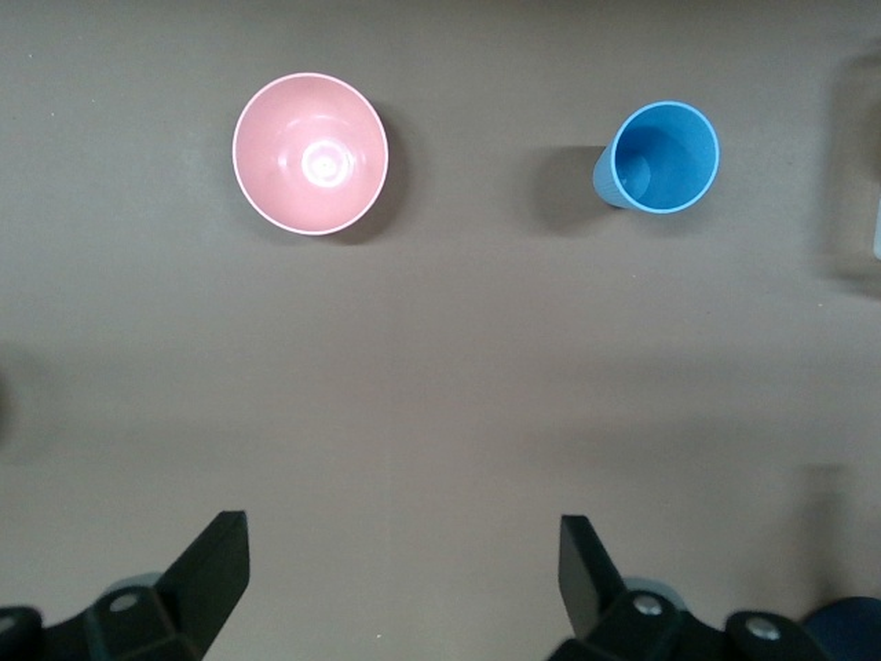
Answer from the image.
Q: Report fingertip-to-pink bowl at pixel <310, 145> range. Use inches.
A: About 16.9 inches from the pink bowl.
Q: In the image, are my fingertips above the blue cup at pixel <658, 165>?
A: No.
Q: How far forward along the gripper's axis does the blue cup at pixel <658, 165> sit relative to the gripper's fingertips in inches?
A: Approx. 13.4 inches.
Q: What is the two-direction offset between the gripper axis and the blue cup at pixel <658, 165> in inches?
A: Roughly 8.3 inches to the right and 6.8 inches up.
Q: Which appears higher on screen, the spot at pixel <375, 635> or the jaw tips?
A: The jaw tips are higher in the image.
